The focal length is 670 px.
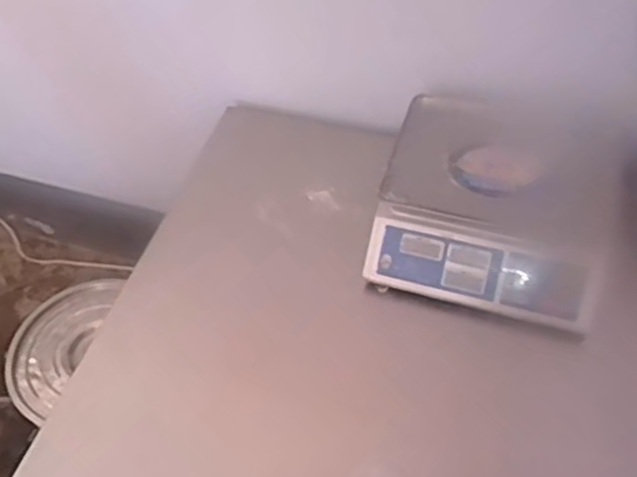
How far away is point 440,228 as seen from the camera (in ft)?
3.202

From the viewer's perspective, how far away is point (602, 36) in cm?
90.7

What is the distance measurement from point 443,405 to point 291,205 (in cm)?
40.9

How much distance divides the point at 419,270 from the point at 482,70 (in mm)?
365

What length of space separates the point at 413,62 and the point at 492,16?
194 millimetres

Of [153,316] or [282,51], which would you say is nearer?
[153,316]

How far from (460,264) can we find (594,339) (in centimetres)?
21.9

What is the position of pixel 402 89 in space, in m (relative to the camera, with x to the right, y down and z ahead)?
(0.156, -0.275, 1.229)

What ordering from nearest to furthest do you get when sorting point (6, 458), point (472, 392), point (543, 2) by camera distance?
point (543, 2), point (472, 392), point (6, 458)

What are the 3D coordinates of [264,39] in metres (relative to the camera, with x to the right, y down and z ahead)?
(-0.104, -0.385, 1.297)

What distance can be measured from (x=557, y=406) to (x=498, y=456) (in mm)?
115

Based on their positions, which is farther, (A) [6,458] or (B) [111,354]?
(A) [6,458]

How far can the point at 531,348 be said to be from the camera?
3.189ft

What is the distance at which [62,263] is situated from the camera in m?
2.145

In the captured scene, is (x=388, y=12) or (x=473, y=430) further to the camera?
(x=388, y=12)

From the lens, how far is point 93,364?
1.038 metres

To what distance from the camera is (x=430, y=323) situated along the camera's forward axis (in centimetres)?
101.8

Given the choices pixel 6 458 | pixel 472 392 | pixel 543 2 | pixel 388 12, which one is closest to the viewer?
pixel 543 2

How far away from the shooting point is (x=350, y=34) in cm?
119.2

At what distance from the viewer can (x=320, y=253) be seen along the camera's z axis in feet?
3.581

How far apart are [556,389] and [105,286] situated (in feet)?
3.339

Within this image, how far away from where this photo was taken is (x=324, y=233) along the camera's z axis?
1.103 m

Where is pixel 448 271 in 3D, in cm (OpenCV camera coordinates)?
(19.2, 4.8, 97.5)
